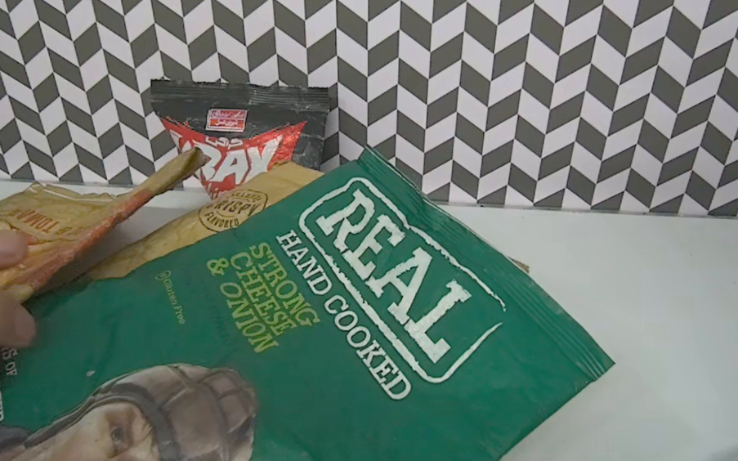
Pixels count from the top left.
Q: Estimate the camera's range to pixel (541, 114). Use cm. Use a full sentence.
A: Looking through the camera, pixel (541, 114) is about 46.6 centimetres away.
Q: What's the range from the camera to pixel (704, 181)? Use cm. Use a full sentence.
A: Pixel (704, 181) has a depth from the camera of 48.9 centimetres.
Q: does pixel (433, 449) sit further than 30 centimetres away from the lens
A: No.
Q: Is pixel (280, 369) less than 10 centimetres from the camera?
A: No.
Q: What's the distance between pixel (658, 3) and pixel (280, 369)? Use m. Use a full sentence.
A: distance from pixel (658, 3) to pixel (280, 369) is roughly 0.374 metres
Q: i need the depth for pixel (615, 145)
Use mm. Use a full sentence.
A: Pixel (615, 145) is at a depth of 477 millimetres.
